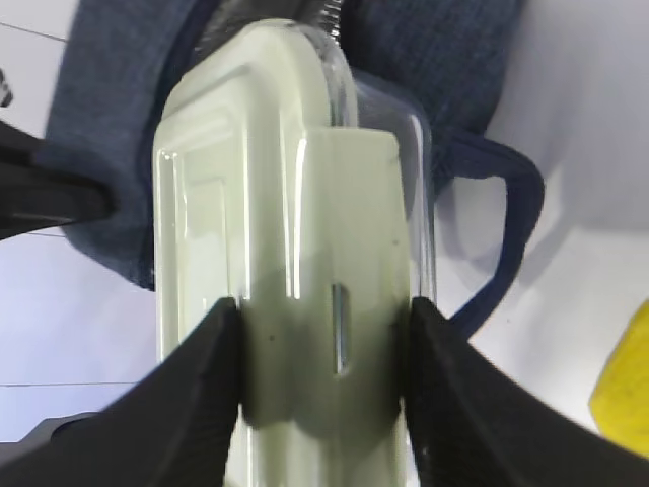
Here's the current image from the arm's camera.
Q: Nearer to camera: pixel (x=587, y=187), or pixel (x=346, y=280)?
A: Going with pixel (x=346, y=280).
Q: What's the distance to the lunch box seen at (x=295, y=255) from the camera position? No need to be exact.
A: Its depth is about 95 mm.
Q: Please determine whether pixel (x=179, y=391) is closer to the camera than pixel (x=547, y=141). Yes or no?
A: yes
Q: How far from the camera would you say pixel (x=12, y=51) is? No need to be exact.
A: It's 875 mm away.
